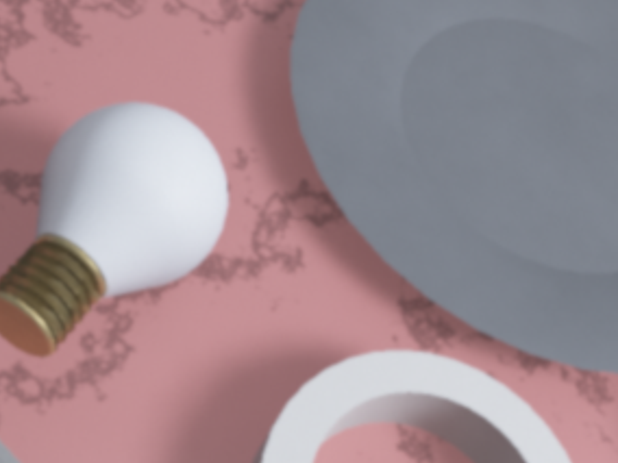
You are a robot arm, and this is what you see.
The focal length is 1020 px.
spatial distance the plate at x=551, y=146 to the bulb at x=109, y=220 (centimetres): 20.6
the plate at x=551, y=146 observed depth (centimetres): 42.2
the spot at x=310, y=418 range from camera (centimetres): 29.9
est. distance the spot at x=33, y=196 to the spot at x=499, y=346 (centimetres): 17.0
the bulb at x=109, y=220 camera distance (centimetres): 29.0
